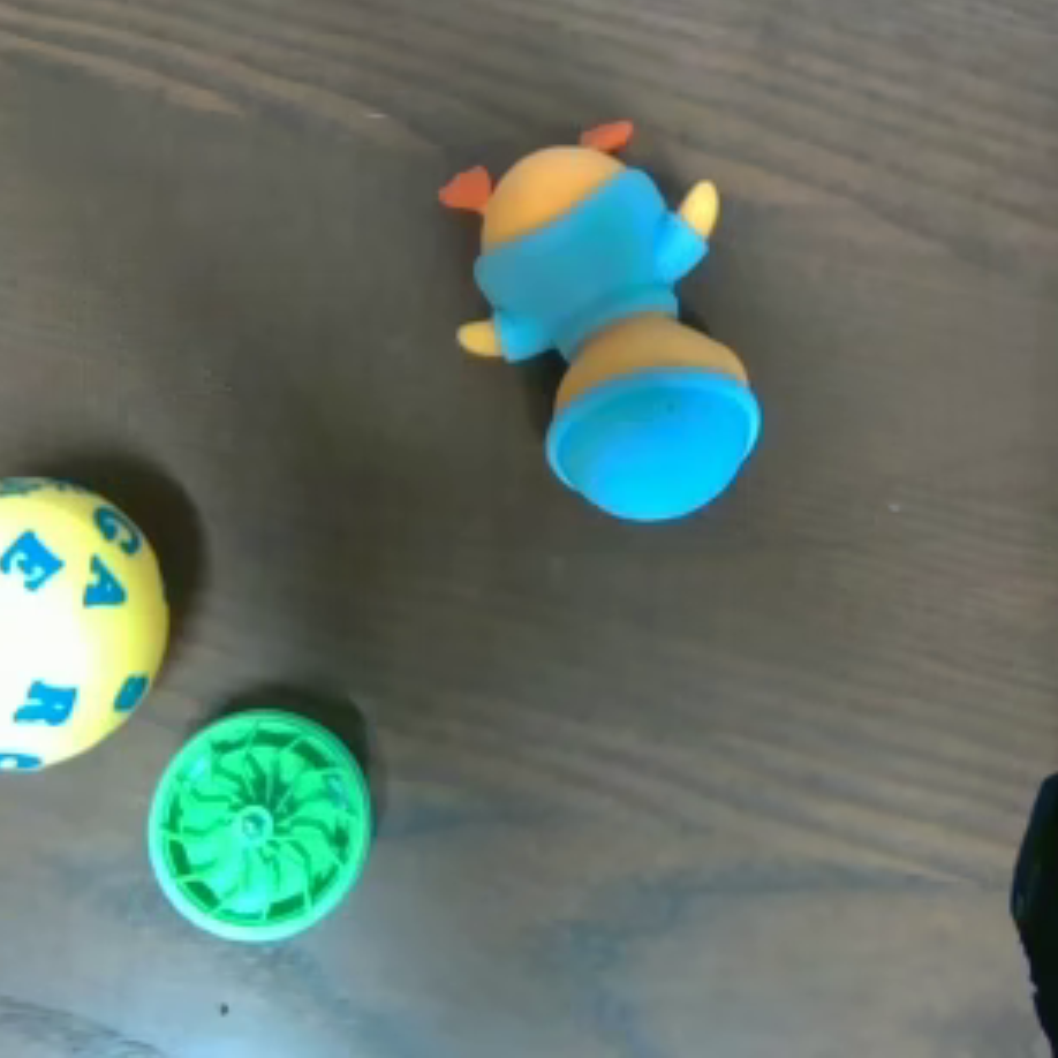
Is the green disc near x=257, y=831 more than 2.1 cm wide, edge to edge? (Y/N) Y
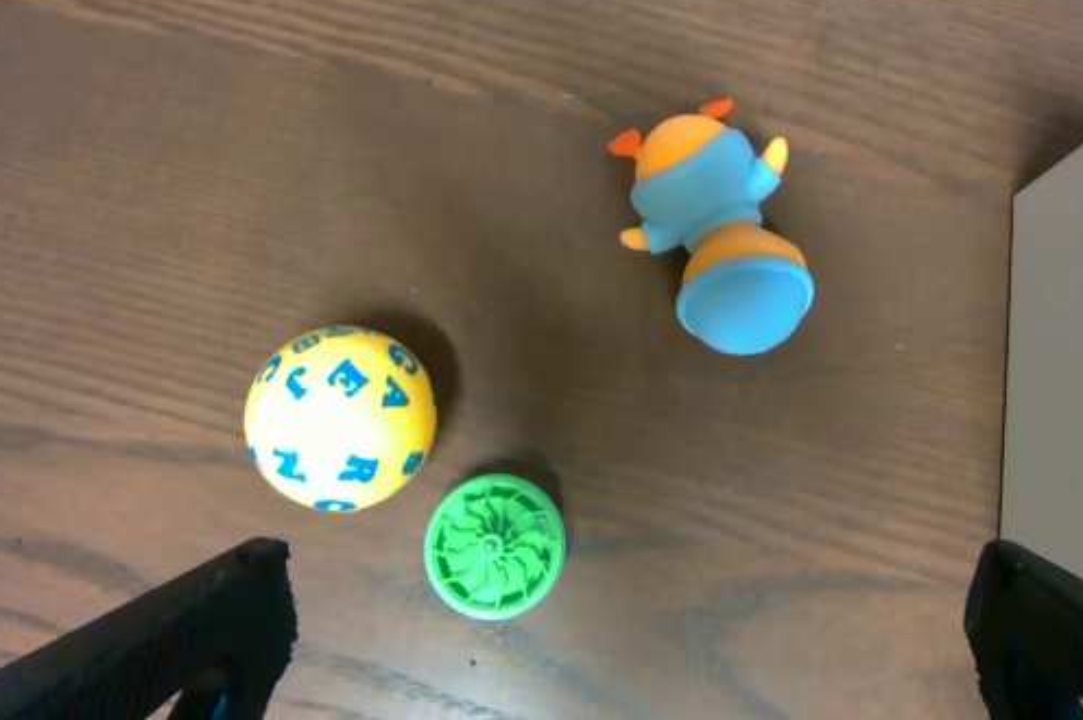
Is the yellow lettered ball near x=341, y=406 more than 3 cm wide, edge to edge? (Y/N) Y
